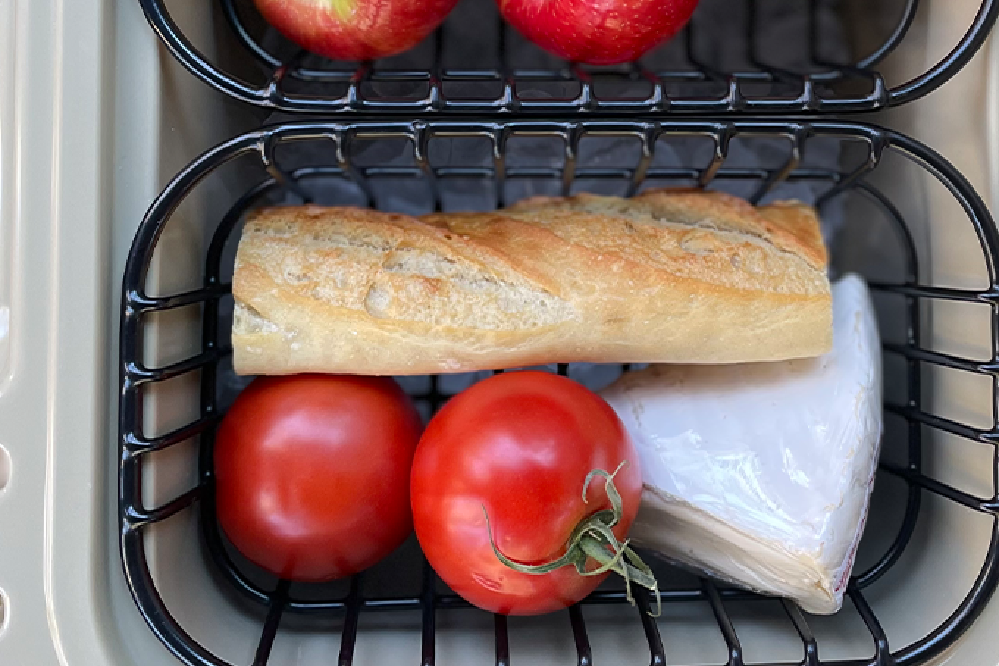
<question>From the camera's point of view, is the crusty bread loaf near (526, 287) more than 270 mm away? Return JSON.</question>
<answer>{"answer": true}</answer>
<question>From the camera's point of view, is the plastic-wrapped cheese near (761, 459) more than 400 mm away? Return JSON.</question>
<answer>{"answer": true}</answer>
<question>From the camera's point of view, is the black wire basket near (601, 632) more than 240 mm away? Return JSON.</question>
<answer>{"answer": true}</answer>
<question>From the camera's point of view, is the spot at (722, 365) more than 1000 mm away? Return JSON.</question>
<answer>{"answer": false}</answer>
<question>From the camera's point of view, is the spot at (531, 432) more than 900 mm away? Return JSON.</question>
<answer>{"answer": false}</answer>
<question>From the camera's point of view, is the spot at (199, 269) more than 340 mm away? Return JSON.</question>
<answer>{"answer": true}</answer>
